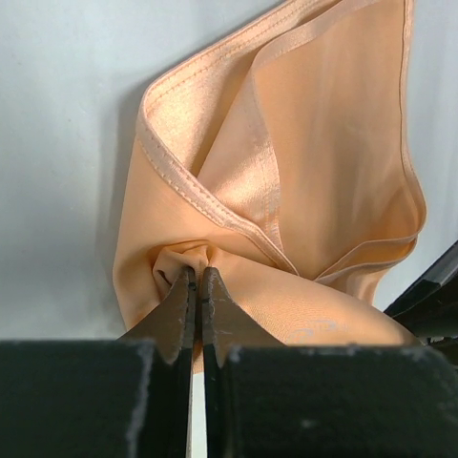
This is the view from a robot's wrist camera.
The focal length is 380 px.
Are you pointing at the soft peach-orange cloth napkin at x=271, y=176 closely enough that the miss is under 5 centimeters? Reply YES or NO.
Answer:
YES
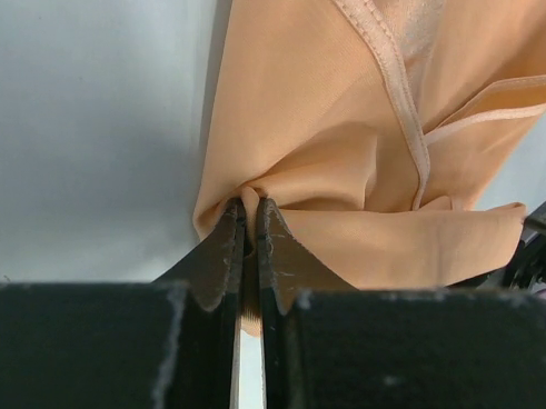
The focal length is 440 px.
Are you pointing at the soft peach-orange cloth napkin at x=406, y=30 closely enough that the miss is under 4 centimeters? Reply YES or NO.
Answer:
NO
